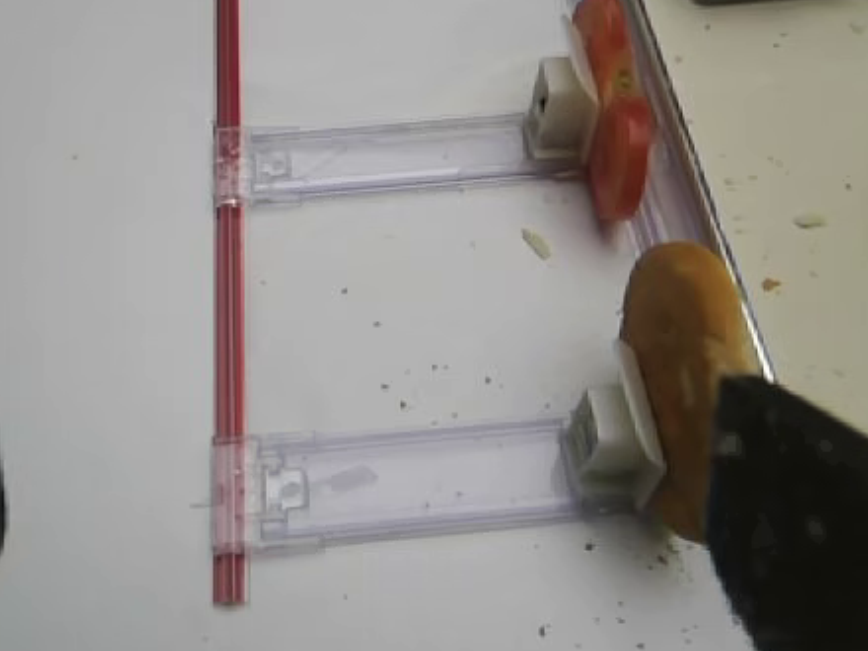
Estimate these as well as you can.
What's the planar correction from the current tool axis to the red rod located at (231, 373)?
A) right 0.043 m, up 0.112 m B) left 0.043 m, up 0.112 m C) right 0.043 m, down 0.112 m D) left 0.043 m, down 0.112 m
D

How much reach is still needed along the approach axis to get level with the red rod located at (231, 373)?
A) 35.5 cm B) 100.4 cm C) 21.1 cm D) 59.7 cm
C

